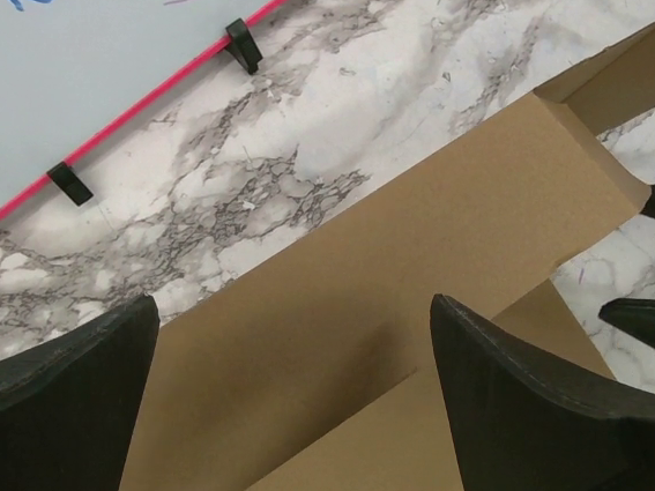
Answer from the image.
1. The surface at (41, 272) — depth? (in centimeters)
Approx. 33.5 cm.
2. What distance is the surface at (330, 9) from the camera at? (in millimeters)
Approx. 386 mm.
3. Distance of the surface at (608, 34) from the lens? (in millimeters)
Approx. 416 mm.
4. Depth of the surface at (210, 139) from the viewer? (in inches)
Approx. 14.2 in.
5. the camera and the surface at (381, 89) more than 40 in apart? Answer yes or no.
No.
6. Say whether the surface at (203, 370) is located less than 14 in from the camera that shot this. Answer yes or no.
Yes.
